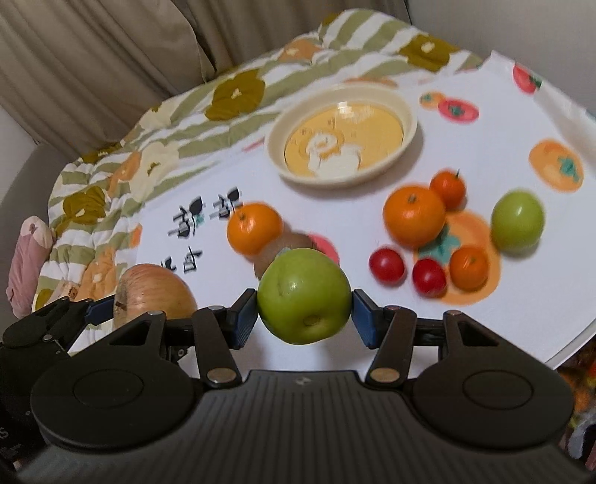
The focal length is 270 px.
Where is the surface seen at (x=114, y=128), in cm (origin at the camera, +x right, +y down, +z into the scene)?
(-107.1, -57.9, 125.8)

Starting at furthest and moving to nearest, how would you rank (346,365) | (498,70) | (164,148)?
(164,148)
(498,70)
(346,365)

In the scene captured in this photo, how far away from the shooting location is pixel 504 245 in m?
0.20

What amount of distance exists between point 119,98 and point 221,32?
62.5 cm

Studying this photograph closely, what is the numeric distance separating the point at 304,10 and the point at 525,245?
1.39 m

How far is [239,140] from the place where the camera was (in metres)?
0.80

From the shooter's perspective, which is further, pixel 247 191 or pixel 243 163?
pixel 243 163

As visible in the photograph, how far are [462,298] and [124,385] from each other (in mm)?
243

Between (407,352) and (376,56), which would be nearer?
(407,352)

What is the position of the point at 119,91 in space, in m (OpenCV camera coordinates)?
(-0.932, -0.708, 1.069)

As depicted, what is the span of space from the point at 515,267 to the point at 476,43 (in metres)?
1.09

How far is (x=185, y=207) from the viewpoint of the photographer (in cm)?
40.8

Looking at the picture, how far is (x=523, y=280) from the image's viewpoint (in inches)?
7.47

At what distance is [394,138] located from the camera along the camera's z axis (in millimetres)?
323

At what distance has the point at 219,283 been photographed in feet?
1.01

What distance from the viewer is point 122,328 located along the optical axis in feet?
0.24

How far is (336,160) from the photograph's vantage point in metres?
0.34

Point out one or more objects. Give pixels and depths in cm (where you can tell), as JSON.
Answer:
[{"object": "pink pouch", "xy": [28, 257]}, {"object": "green apple", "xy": [304, 296], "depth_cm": 12.0}]
